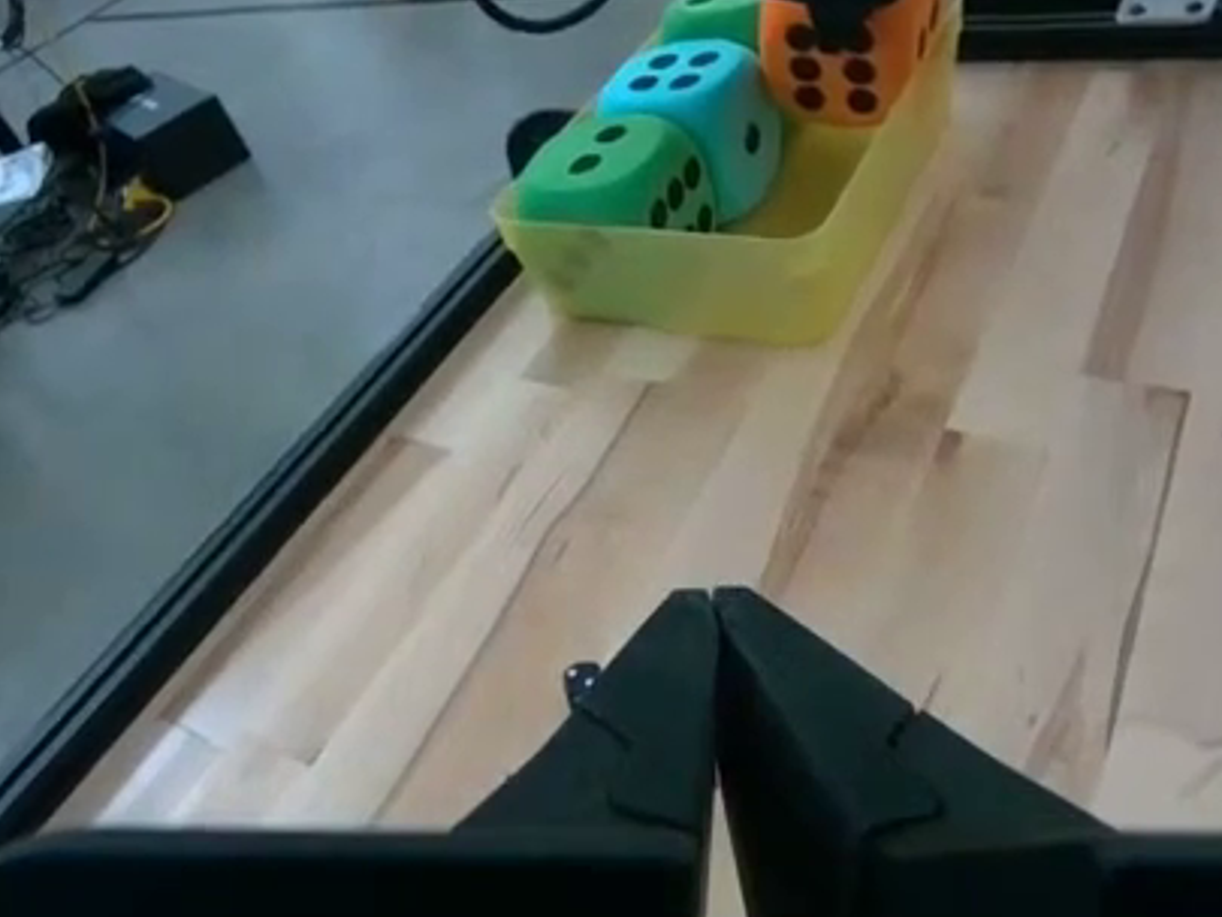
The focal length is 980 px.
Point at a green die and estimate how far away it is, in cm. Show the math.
Location: (620, 173)
Endpoints: (530, 165), (711, 176)
Size in pixels = sqrt((711 - 530)**2 + (176 - 165)**2) = 181 px
Actual size ~ 9.3 cm
Depth = focal length * actual size / size in pixels = 980 * 9.3 / 181 = 50.4 cm
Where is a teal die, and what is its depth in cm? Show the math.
Location: (686, 82)
Endpoints: (641, 53), (777, 172)
Size in pixels = sqrt((777 - 641)**2 + (172 - 53)**2) = 181 px
Actual size ~ 10.3 cm
Depth = focal length * actual size / size in pixels = 980 * 10.3 / 181 = 55.8 cm
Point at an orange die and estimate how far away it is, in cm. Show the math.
Location: (834, 85)
Endpoints: (769, 82), (939, 13)
Size in pixels = sqrt((939 - 769)**2 + (82 - 13)**2) = 183 px
Actual size ~ 9.2 cm
Depth = focal length * actual size / size in pixels = 980 * 9.2 / 183 = 49.3 cm
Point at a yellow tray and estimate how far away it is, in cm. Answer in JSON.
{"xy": [752, 282], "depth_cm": 45.9}
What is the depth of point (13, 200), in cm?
289.4
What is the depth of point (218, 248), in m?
2.721
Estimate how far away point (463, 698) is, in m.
0.381
